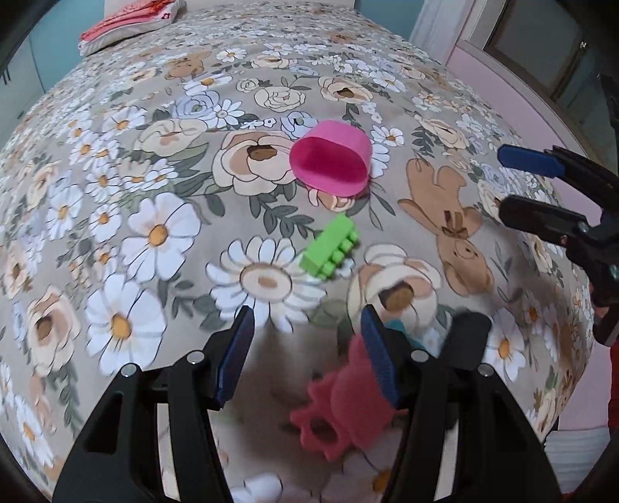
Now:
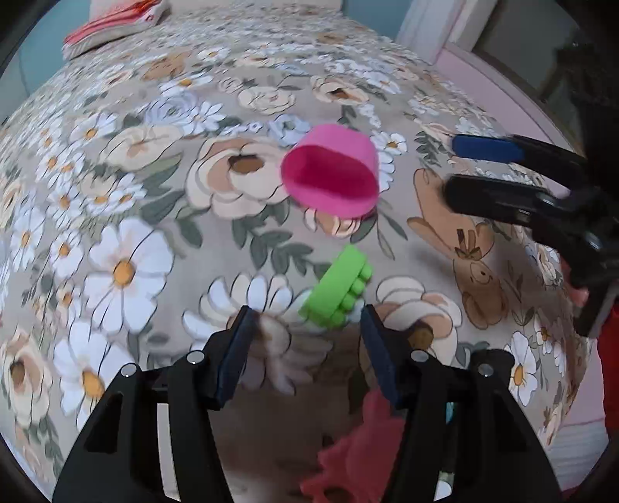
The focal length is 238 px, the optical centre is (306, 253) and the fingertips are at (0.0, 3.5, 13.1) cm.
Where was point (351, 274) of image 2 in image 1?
[341, 236]
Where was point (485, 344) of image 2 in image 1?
[465, 309]
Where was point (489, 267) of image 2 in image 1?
[475, 245]
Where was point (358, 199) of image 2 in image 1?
[352, 182]
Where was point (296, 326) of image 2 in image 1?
[296, 276]
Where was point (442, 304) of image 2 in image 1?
[423, 269]
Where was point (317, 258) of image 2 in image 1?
[316, 226]
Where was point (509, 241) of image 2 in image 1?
[498, 226]
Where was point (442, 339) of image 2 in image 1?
[422, 299]
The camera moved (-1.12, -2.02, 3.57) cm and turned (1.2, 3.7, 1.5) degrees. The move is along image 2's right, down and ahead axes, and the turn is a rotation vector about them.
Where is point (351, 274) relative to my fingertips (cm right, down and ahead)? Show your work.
Same point in image 1: (341, 236)
Lens distortion: small
Without the rotation = (341, 236) rotated by (-1.2, -3.7, -1.5) degrees = (325, 240)
Shift in y = 240 - 274 = -34 px
Pixels from centre = 240 - 253 = -13 px
Depth = (focal length * move down - pixels from centre * move ahead) / shift = (238 * (-2.02) - (-13) * 3.57) / (-34) = (-480.76 - (-46.41)) / (-34) = -434.35 / (-34) = 12.8 cm
Right of the camera = (x - centre x) * depth / focal length = (351 - 306) * 12.8 / 238 = 2.4 cm
Down from the camera = (y - centre y) * depth / focal length = (274 - 253) * 12.8 / 238 = 1.1 cm
From the fingertips = (right, down, depth) - fingertips = (2.4, 1.1, 12.8) - (0.0, 3.5, 13.1) = (2.4, -2.4, -0.3) cm
Would the fingertips close on that exact spot? no
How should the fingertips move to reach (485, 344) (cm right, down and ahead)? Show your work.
Same point in image 1: (465, 309)
Lens distortion: too large to triangulate
Depth ~ 13.2 cm
Right of the camera ~ 13.5 cm
Down from the camera ~ 6.9 cm
From the fingertips = (right, down, depth) - fingertips = (13.5, 6.9, 13.2) - (0.0, 3.5, 13.1) = (13.5, 3.4, 0.1) cm
Would the fingertips close on that exact spot? no
